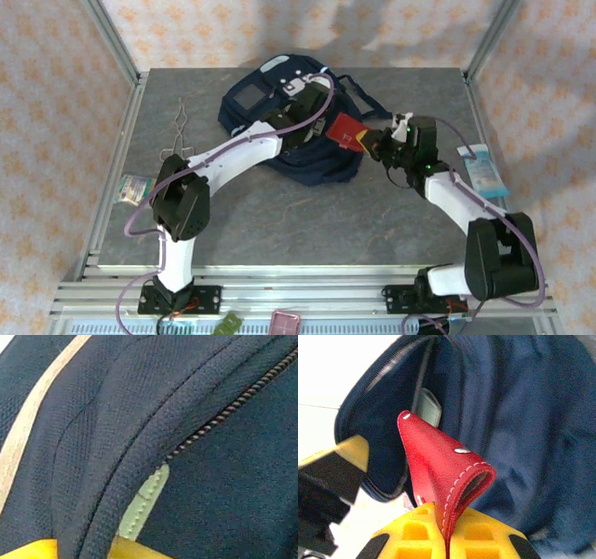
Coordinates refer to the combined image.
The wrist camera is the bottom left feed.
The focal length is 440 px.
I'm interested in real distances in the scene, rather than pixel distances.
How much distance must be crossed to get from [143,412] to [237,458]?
0.123 m

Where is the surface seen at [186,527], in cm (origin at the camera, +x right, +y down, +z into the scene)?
(1.5, 3.3, 19.4)

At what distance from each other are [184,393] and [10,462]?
65 mm

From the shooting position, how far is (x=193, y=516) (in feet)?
0.643

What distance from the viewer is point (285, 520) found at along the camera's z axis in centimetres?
19.6

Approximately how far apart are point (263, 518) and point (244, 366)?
0.114 meters

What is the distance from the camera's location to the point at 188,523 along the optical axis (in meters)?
0.195

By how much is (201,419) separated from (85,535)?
0.109 feet

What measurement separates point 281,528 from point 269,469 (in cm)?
2.5

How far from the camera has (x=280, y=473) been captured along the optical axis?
0.664 feet

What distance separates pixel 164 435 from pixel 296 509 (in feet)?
0.426

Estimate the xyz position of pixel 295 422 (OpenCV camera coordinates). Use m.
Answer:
(0.064, -0.012, 0.209)

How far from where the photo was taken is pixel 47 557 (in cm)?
8.0

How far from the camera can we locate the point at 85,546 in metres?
0.074

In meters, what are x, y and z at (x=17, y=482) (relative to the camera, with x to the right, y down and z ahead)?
(-0.038, 0.010, 0.124)

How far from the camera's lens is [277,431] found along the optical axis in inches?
8.18

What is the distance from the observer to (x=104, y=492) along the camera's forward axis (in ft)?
0.259

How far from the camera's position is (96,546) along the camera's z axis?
0.241ft
